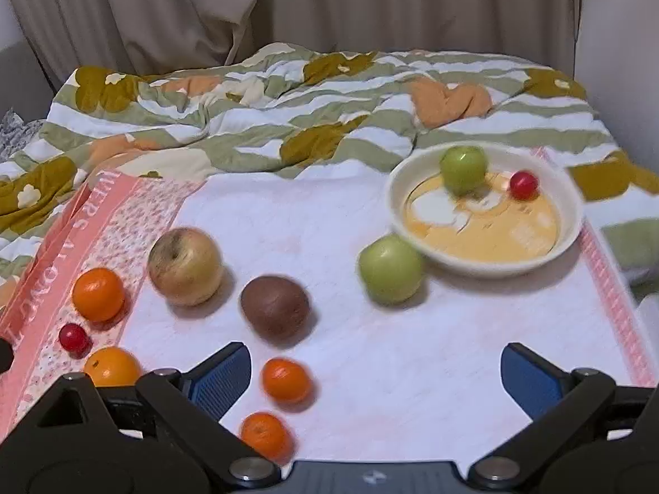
- Tap the small red fruit seen at [524, 183] on its right side, camera view. Does the small red fruit seen at [524, 183] end up farther or closer, relative to the orange fruit seen at [97, 294]?
- Closer.
- Would a person facing the camera see the green apple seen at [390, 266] to the left of the small red fruit seen at [524, 183]?
- No.
- Counting objects from the left edge of the photo, would the orange fruit seen at [97, 294] be counted before the green apple?
- Yes.
